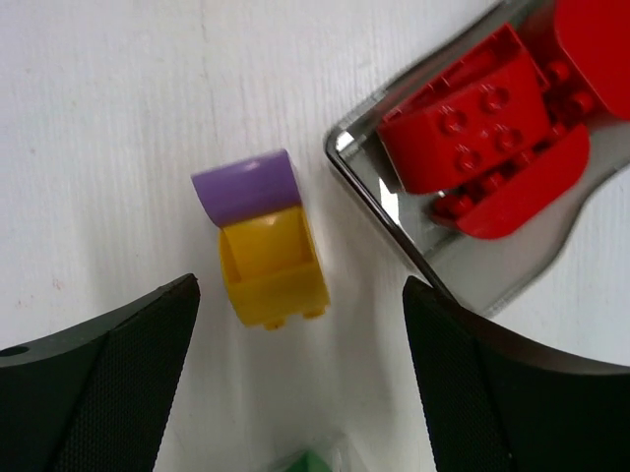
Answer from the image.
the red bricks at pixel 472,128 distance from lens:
14.0 centimetres
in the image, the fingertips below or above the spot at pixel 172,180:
below
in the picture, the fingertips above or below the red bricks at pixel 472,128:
below
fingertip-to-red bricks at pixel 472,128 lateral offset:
6.3 centimetres to the right
